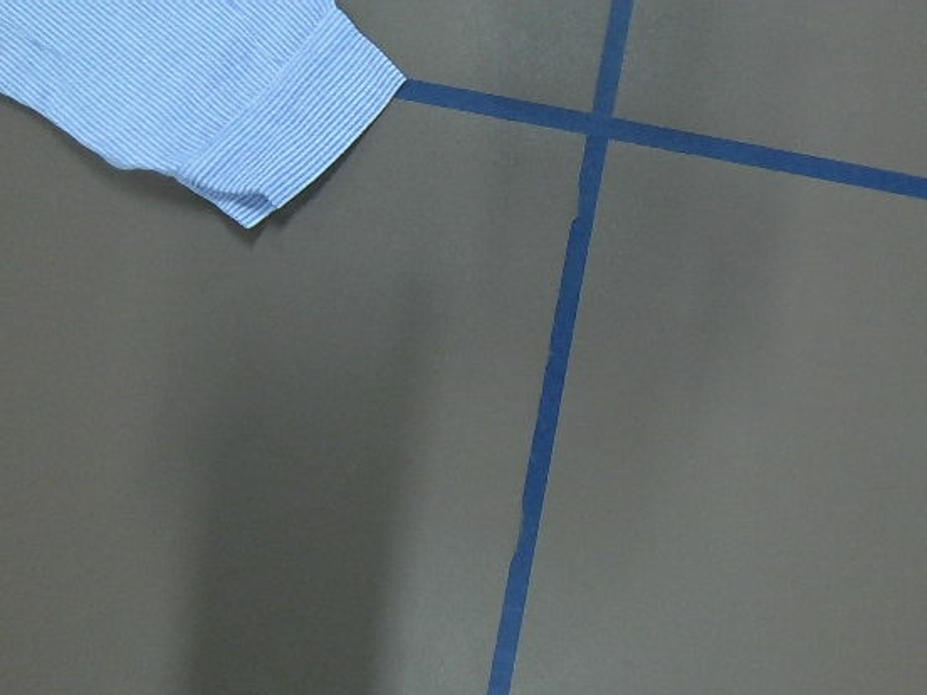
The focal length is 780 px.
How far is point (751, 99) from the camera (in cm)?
36.5
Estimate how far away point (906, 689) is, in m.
0.369
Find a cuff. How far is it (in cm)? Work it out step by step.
Pixel: (333, 88)
Opposite edges: (218, 206), (372, 44)
Span in the image = sqrt((372 - 218)^2 + (206 - 44)^2) = 224 px
Physical span: about 10.2 cm
Depth = focal length * physical span / span in the image = 780 * 10.2 / 224 = 35.5 cm
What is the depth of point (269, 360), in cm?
35.4
